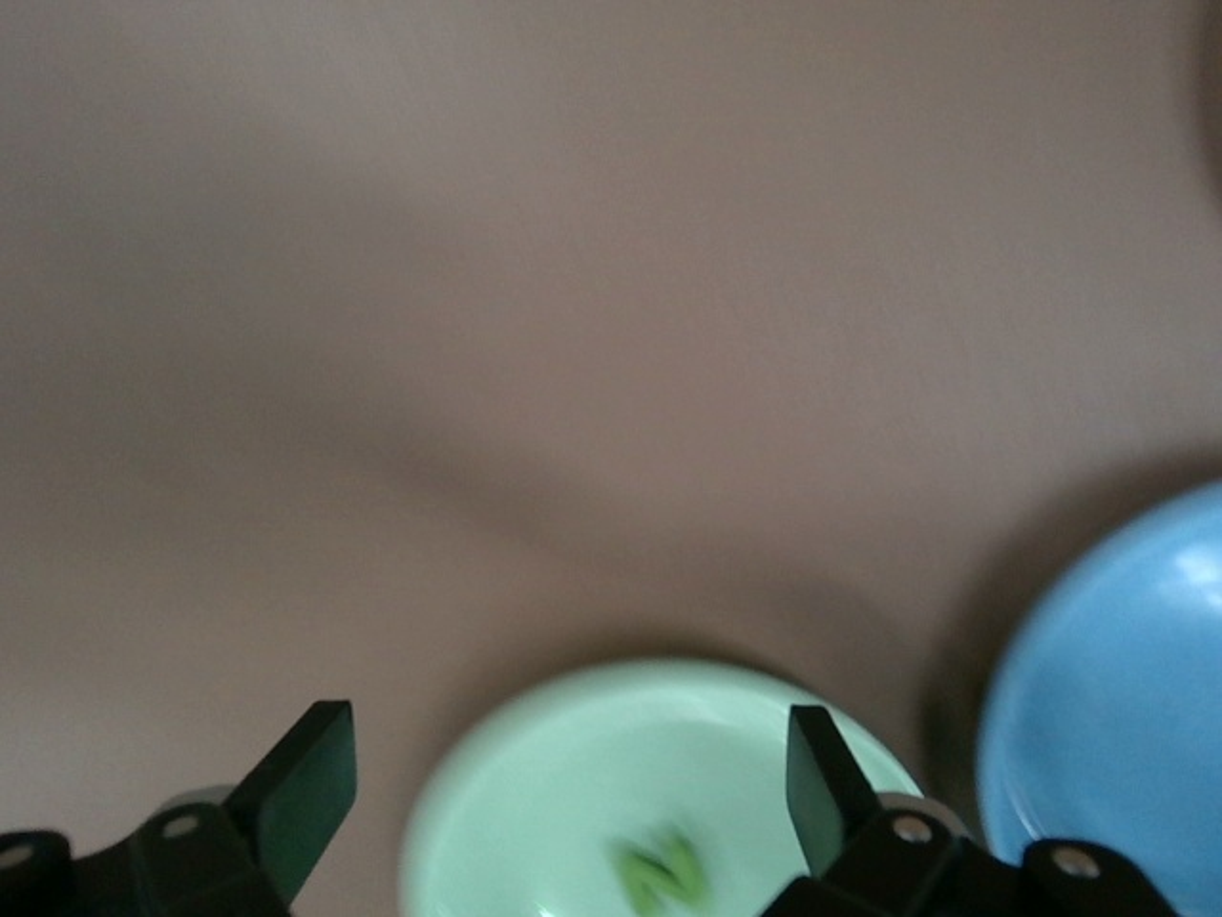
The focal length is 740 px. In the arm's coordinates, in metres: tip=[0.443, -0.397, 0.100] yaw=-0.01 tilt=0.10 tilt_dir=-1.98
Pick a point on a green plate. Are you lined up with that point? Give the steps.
Green plate: at (621, 791)
Where the gripper would land: (600, 583)
Gap right in the image ≈ 0.006 m
Gap up in the image ≈ -0.083 m
Image right, in the arm's axes = (cos(yaw), sin(yaw)) = (cos(-0.01), sin(-0.01)) = (1.000, -0.010)
Image up, in the arm's axes = (-sin(yaw), cos(yaw)) = (0.010, 1.000)
Move = gap right × image right + gap up × image up = 0.006 × (1.000, -0.010) + (-0.083) × (0.010, 1.000) = (0.005, -0.083) m
New position = tip + move = (0.443, -0.397) + (0.005, -0.083) = (0.448, -0.480) m
Length of the move = √(0.005² + (-0.083)²) = 0.083 m
Lined up (within 0.02 m)? 0.083 ≥ 0.02, so no
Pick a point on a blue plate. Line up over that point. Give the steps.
Blue plate: at (1100, 736)
Where the gripper would land: (600, 583)
Gap right in the image ≈ 0.183 m
Gap up in the image ≈ -0.058 m
Image right, in the arm's axes = (cos(yaw), sin(yaw)) = (cos(-0.01), sin(-0.01)) = (1.000, -0.010)
Image up, in the arm's axes = (-sin(yaw), cos(yaw)) = (0.010, 1.000)
Move = gap right × image right + gap up × image up = 0.183 × (1.000, -0.010) + (-0.058) × (0.010, 1.000) = (0.182, -0.060) m
New position = tip + move = (0.443, -0.397) + (0.182, -0.060) = (0.625, -0.457) m
Length of the move = √(0.182² + (-0.060)²) = 0.192 m
Lined up to begin with (within 0.02 m)? 0.192 ≥ 0.02, so no
